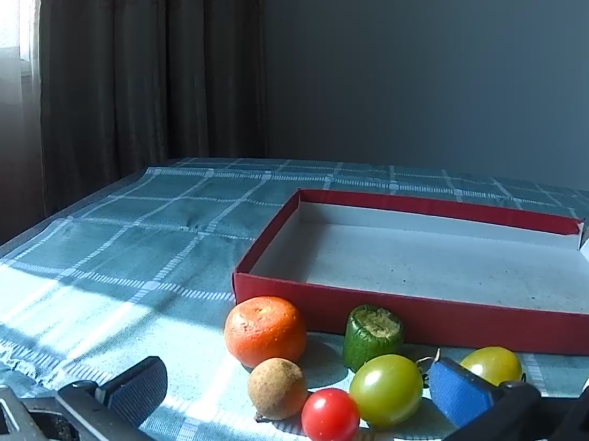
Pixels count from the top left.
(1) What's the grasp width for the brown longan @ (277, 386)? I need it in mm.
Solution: 27 mm
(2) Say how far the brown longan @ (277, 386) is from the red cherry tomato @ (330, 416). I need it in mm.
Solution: 29 mm
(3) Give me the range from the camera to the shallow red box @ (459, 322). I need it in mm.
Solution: 217 mm
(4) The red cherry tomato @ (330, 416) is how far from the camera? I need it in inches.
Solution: 6.2 in
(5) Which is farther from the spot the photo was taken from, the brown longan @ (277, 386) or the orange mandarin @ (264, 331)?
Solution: the orange mandarin
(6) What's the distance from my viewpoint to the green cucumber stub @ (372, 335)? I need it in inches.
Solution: 8.0 in
